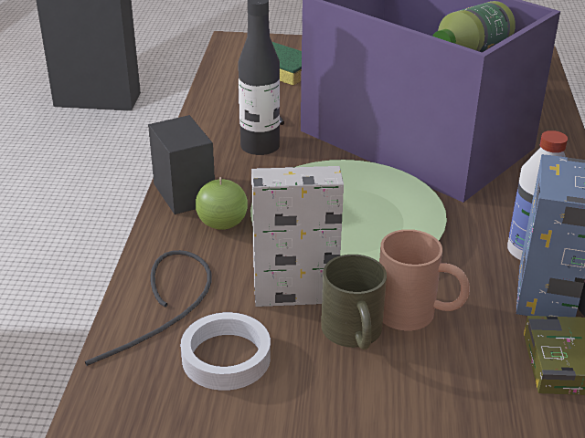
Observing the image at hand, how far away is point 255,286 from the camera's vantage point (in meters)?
1.036

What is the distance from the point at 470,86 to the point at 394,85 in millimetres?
123

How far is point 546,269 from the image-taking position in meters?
1.001

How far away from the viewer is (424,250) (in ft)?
3.378

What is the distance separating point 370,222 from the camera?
1192 mm

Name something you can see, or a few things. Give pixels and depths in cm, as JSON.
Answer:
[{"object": "mug", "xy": [353, 307], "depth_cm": 96.6}]

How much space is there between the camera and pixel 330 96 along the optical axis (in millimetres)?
1323

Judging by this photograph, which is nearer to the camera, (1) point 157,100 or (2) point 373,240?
(2) point 373,240

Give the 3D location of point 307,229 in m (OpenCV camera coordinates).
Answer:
(0.017, 0.012, 0.995)

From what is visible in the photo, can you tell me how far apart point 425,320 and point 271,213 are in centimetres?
21.9

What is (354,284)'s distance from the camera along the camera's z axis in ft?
3.388

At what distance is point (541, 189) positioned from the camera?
0.966m

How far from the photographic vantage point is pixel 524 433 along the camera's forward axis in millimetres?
898

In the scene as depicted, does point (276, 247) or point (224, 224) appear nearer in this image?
point (276, 247)

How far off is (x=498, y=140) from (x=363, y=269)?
13.85 inches

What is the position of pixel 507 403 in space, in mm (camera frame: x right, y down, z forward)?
(225, 193, 931)

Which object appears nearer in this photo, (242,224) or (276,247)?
(276,247)

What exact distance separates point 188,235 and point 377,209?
0.846 ft
